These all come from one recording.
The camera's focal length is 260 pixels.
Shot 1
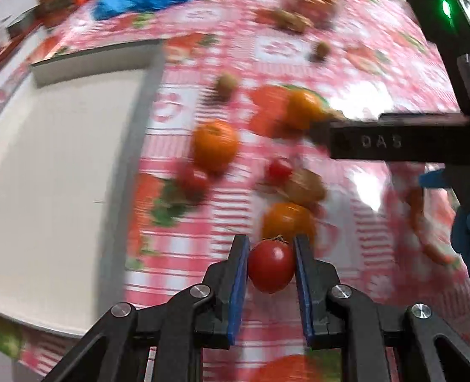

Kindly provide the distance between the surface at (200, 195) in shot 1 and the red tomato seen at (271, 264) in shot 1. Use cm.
~9.0cm.
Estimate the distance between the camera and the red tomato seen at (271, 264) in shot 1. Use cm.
~10.9cm.
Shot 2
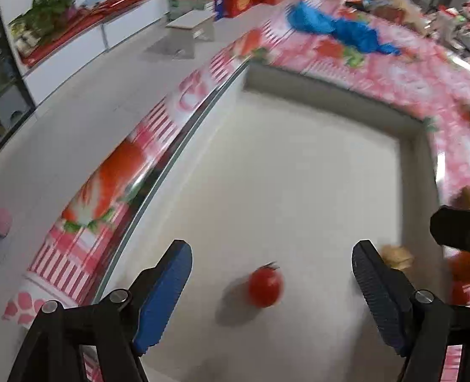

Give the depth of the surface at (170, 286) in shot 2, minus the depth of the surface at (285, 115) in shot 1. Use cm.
-12.3cm.
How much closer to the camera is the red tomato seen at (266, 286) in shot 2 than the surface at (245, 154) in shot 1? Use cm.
6.5cm.
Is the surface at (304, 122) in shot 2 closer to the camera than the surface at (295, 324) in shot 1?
No.
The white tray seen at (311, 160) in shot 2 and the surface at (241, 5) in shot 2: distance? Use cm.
~202.7cm.
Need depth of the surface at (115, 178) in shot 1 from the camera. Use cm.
~19.7cm.
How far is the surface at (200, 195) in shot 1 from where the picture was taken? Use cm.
~18.4cm.
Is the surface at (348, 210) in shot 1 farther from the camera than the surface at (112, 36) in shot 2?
No.
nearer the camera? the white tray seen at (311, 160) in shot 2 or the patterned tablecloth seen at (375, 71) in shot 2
The white tray.
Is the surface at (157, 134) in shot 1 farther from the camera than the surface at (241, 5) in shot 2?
No.
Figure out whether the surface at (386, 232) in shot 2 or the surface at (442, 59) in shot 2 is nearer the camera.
The surface at (386, 232) in shot 2.
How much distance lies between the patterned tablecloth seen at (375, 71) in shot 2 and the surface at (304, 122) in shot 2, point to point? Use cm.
~20.2cm.
